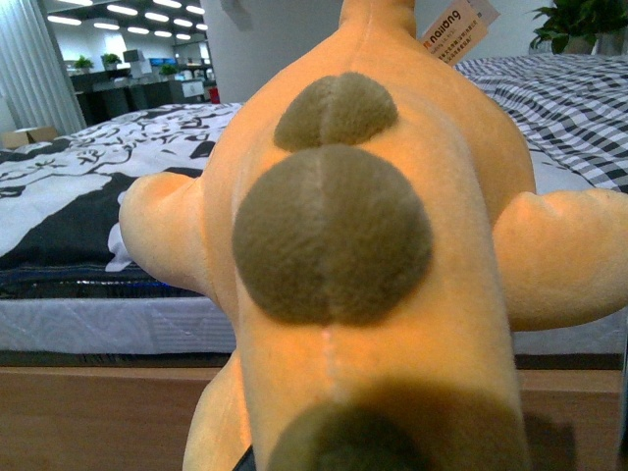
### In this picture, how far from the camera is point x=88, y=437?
36.5 cm

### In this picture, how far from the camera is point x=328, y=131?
6.6 cm

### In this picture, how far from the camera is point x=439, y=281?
6.4 cm

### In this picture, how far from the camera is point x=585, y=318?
11.0 cm

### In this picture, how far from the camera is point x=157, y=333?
32.1 cm

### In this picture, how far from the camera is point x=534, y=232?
10.7 cm

